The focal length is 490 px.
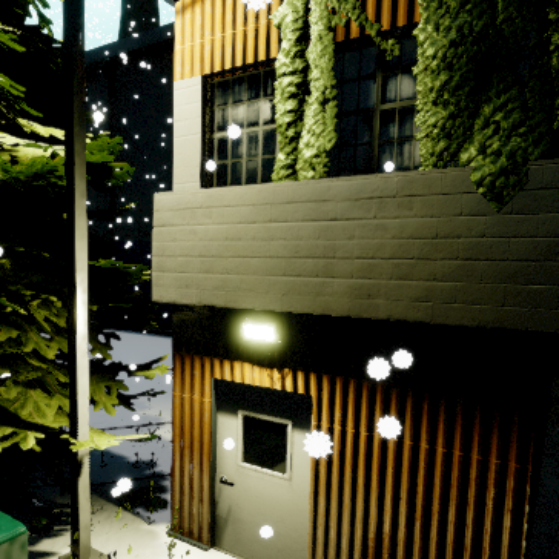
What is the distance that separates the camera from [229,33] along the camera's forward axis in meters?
6.39

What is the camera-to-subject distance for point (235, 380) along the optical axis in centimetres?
640

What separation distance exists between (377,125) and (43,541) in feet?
22.7

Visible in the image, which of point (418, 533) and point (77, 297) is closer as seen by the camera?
point (418, 533)

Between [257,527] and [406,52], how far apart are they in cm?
600

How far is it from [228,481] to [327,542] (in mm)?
1592

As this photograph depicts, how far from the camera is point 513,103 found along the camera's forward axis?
477cm

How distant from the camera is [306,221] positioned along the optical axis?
5683 mm

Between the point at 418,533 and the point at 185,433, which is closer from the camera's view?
the point at 418,533

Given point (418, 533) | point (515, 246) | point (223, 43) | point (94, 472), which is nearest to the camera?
point (515, 246)

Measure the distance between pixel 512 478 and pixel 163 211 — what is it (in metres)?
5.14

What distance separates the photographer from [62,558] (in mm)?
5982

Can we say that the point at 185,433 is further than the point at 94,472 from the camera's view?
No

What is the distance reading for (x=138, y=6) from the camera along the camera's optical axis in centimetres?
3636

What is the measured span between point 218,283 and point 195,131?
2.09m

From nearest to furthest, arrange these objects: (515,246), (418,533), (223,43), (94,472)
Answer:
(515,246), (418,533), (223,43), (94,472)

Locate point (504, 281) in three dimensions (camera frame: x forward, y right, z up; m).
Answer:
(4.74, 2.04, -0.04)

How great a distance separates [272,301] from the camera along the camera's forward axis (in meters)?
5.90

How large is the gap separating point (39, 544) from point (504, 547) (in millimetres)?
5807

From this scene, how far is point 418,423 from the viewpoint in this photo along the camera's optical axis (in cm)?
529

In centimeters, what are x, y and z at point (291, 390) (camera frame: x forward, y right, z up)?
(601, 12, -139)

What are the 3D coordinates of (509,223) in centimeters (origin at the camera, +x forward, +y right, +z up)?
(472, 205, 48)

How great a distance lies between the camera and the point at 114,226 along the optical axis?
29082 millimetres
